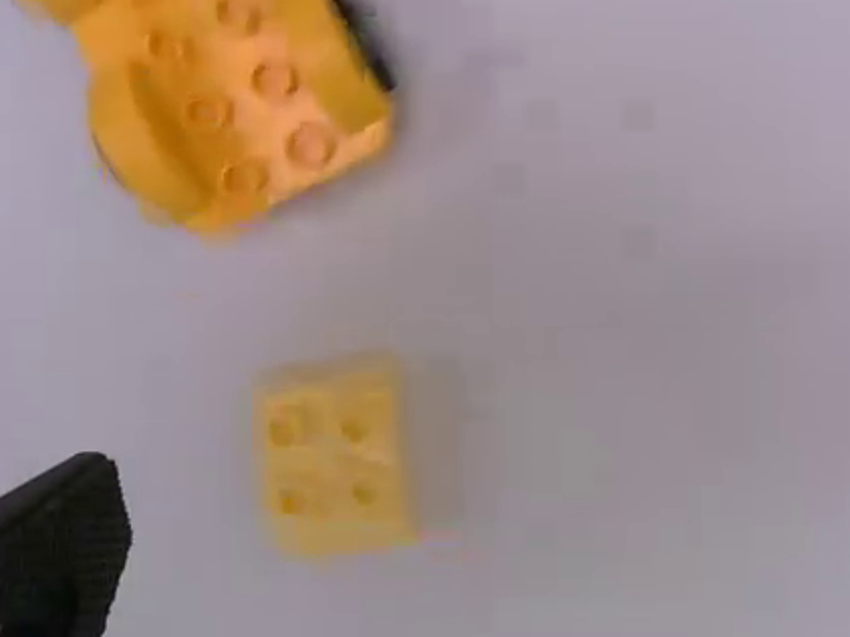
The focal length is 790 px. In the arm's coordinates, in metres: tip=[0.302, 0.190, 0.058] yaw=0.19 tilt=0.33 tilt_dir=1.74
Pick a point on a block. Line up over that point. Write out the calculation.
Block: at (329, 446)
Going straight down, the gripper lands at: (499, 304)
Gap right in the picture ~ -0.037 m
Gap up in the picture ~ -0.027 m
Picture right, in the arm's axes = (cos(yaw), sin(yaw)) = (cos(0.19), sin(0.19)) = (0.982, 0.189)
Picture up, in the arm's axes = (-sin(yaw), cos(yaw)) = (-0.189, 0.982)
Move = gap right * picture right + gap up * picture up = -0.037 * (0.982, 0.189) + (-0.027) * (-0.189, 0.982) = (-0.031, -0.034) m
Target = tip + move = (0.302, 0.190) + (-0.031, -0.034) = (0.271, 0.156) m
Length of the move = sqrt((-0.031)**2 + (-0.034)**2) = 0.046 m
Already lined up (within 0.02 m)? 0.046 >= 0.02, so no
